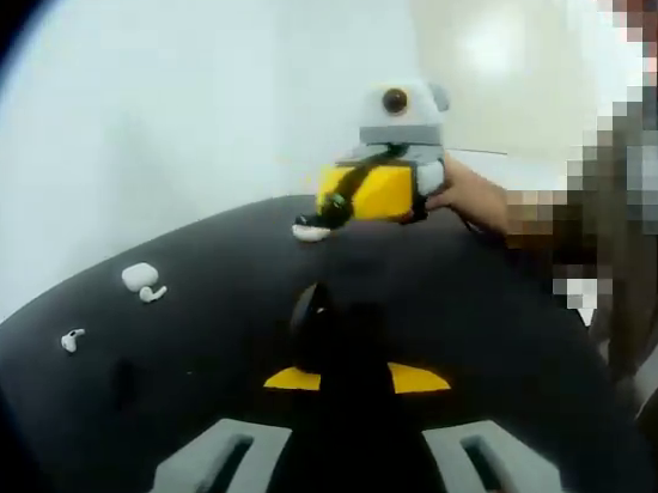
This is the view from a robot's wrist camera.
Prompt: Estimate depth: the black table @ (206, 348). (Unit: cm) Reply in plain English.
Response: Around 14.5 centimetres.

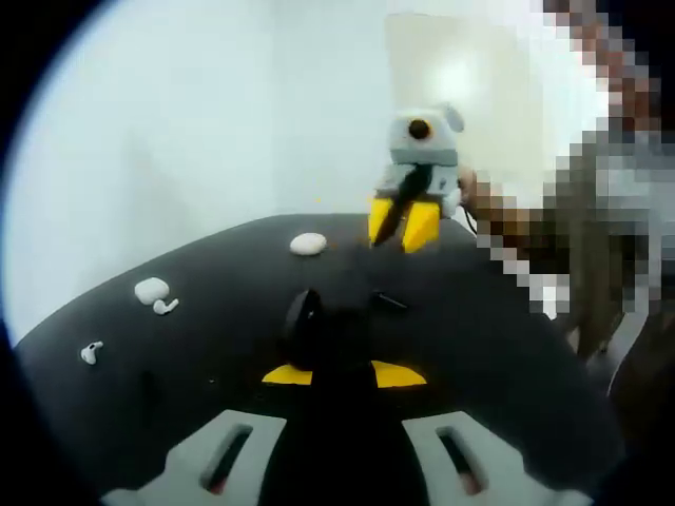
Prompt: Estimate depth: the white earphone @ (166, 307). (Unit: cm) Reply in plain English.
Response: Around 17.6 centimetres.

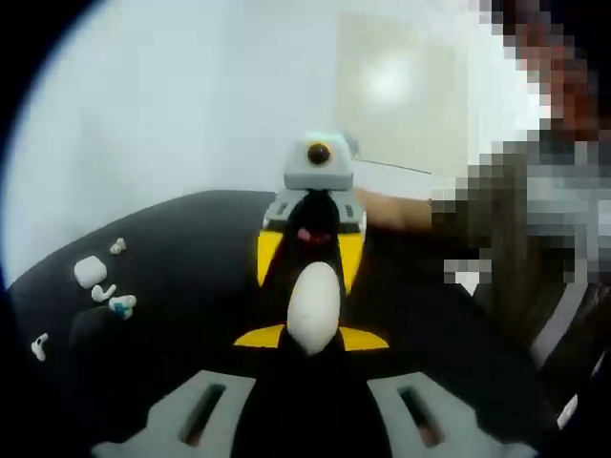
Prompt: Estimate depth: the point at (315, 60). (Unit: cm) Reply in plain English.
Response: Around 56.1 centimetres.

